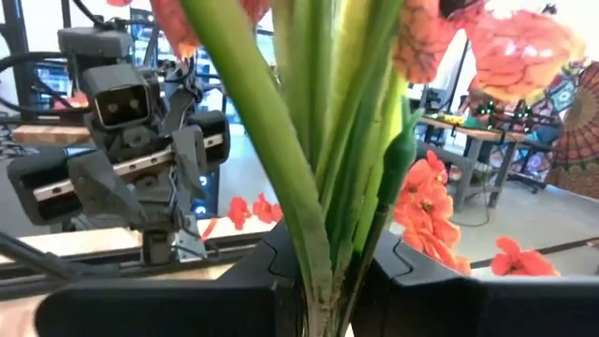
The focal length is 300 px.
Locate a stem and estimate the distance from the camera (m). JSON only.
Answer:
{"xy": [322, 168], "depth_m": 0.066}

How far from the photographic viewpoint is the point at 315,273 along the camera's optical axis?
67mm

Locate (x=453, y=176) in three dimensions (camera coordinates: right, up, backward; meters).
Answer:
(1.629, -0.120, -3.173)

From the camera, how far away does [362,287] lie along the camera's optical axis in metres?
0.075

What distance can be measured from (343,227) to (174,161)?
0.278m

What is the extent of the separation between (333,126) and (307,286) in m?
0.036

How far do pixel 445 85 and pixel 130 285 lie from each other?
4428 millimetres

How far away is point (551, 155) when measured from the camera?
3997 millimetres

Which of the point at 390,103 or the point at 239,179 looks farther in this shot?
the point at 239,179

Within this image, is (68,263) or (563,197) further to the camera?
(563,197)

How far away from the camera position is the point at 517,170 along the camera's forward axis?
415.5cm

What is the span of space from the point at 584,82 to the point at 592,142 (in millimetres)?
753

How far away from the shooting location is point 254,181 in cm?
329.5

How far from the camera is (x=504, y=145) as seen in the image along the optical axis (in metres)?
3.294

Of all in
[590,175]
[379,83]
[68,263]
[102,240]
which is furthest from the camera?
[590,175]

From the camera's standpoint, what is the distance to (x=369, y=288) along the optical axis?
7.1cm

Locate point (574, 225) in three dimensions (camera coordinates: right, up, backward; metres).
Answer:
(2.794, -0.610, -3.043)

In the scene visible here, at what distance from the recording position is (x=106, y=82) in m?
0.256
